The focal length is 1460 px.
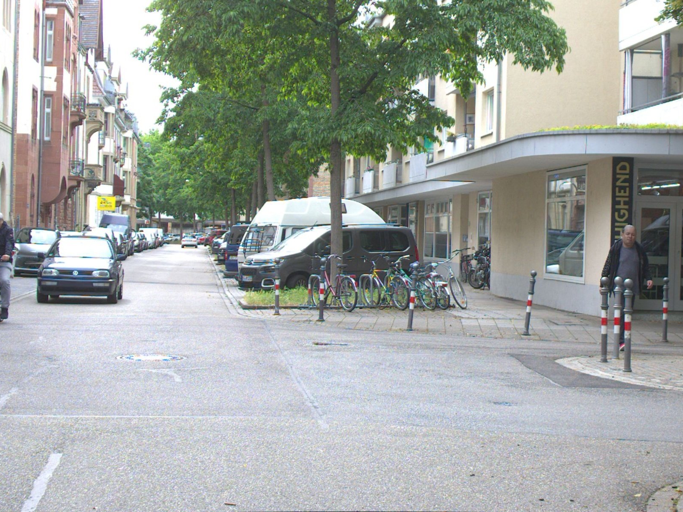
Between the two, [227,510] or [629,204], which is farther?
[629,204]

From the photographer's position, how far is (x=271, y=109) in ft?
174

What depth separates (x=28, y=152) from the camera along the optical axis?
63813mm

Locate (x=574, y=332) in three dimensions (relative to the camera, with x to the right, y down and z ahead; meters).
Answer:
(3.89, 1.26, 24.34)

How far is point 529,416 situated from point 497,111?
3430cm

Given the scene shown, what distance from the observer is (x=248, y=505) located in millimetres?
7812

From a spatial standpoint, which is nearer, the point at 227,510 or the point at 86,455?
the point at 227,510

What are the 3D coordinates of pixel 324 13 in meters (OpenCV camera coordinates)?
(-0.38, -5.29, 32.08)

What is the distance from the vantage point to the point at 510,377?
15.4 m

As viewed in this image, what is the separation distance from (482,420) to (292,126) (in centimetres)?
4207

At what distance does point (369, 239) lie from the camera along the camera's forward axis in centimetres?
3452

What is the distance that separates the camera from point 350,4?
34.0 metres

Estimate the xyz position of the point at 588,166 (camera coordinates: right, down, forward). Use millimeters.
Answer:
(4958, -1779, 29299)

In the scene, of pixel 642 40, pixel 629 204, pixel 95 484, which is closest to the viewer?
pixel 95 484

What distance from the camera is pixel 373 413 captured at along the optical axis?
12.0 meters

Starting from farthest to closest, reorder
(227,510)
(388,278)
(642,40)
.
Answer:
(642,40) → (388,278) → (227,510)

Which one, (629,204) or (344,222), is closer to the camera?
(629,204)

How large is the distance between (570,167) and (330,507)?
76.7 ft

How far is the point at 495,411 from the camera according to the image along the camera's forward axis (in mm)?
12549

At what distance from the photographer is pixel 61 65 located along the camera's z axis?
67827 mm

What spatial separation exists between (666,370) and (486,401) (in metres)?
4.12

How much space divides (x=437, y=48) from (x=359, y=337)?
1094 cm

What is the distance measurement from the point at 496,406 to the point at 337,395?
1.41m
